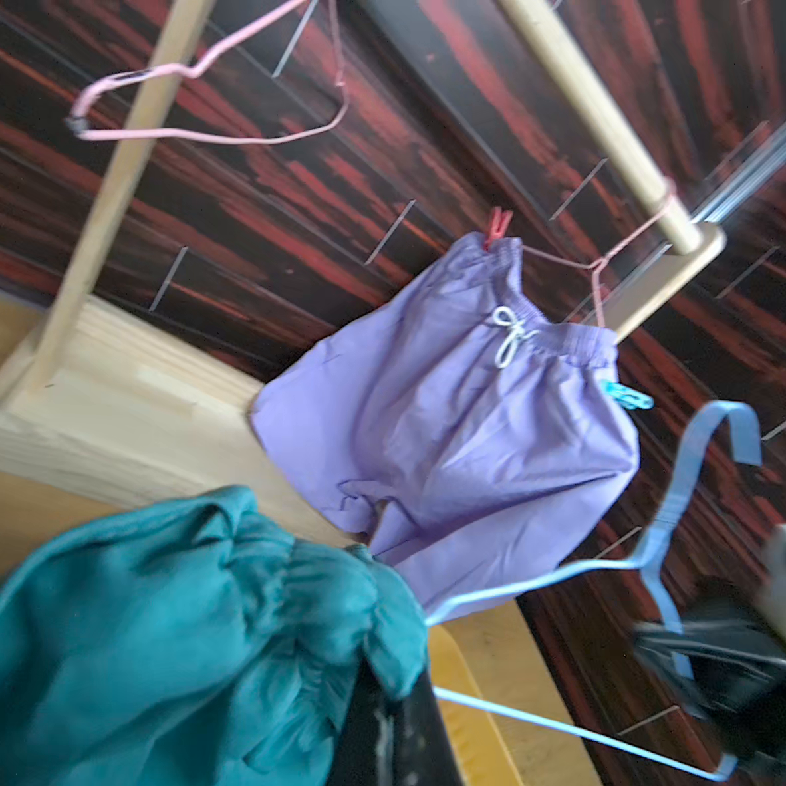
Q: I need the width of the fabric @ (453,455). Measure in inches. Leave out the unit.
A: 16.2
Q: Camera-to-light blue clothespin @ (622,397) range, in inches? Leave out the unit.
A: 17.6
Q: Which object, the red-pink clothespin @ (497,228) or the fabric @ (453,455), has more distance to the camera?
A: red-pink clothespin
